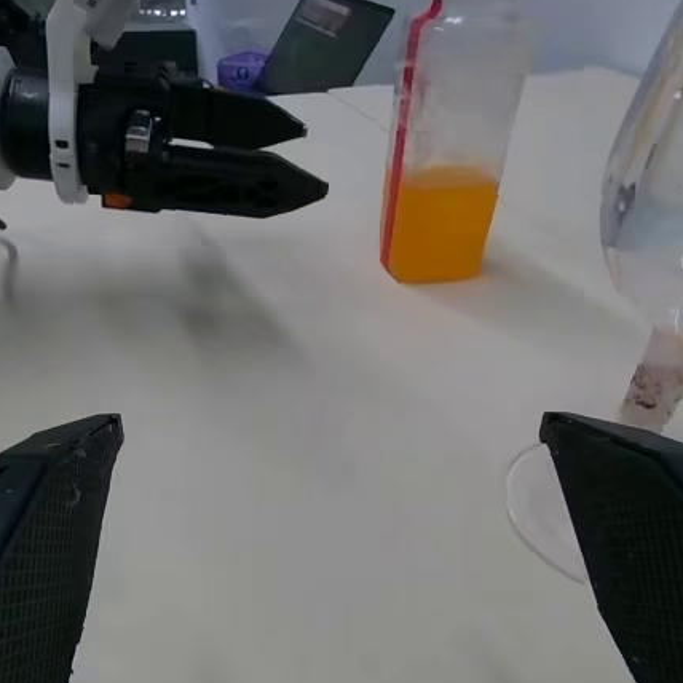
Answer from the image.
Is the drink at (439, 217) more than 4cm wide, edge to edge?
Yep

